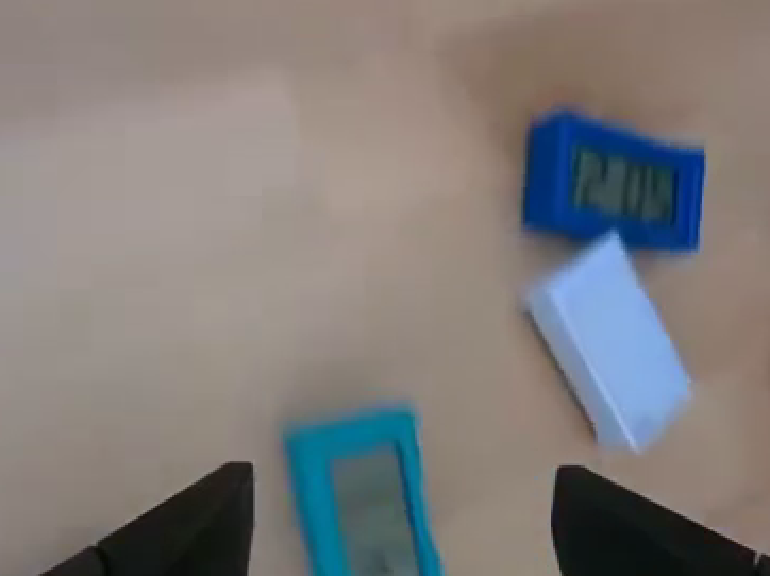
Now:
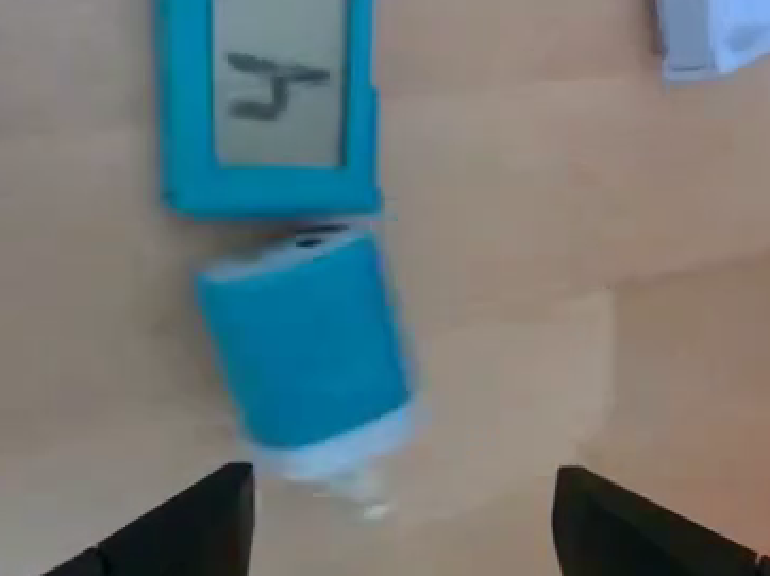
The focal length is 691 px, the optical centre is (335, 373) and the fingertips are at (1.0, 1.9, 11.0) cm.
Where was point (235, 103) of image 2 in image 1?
[359, 568]
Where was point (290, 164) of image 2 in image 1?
out of view
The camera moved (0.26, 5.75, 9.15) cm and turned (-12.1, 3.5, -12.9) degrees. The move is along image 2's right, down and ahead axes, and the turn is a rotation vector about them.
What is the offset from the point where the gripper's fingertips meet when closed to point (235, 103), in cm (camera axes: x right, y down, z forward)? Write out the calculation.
Match in image 1: (359, 568)
Lens distortion: small
With the camera's turn undone = (359, 568) rotated by (12.1, -3.5, 12.9) degrees = (290, 414)
Shift in y = 414 − 103 = 311 px
Pixels from centre = 414 − 373 = 41 px
Depth = (focal length × move down − pixels from centre × move ahead) / shift = (691 × 5.75 − 41 × 9.15) / 311 = (3973.25 − 375.15) / 311 = 3598.1 / 311 = 11.6 cm
Right of the camera = (x − centre x) × depth / focal length = (235 − 335) × 11.6 / 691 = -1.7 cm
Down from the camera = (y − centre y) × depth / focal length = (103 − 373) × 11.6 / 691 = -4.5 cm
Offset = (right, down, depth) − fingertips = (-1.7, -4.5, 11.6) − (1.0, 1.9, 11.0) = (-2.7, -6.4, 0.6) cm
Between the fingers? no
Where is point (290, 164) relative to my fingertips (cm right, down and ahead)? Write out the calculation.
Match in image 1: out of view, so can't triangulate
Estimated depth ≈ 11.3 cm
Right of the camera = (x − centre x) × depth / focal length = (290 − 335) × 11.3 / 691 = -0.7 cm
Down from the camera = (y − centre y) × depth / focal length = (164 − 373) × 11.3 / 691 = -3.4 cm
Offset = (right, down, depth) − fingertips = (-0.7, -3.4, 11.3) − (1.0, 1.9, 11.0) = (-1.7, -5.3, 0.3) cm
Between the fingers? no
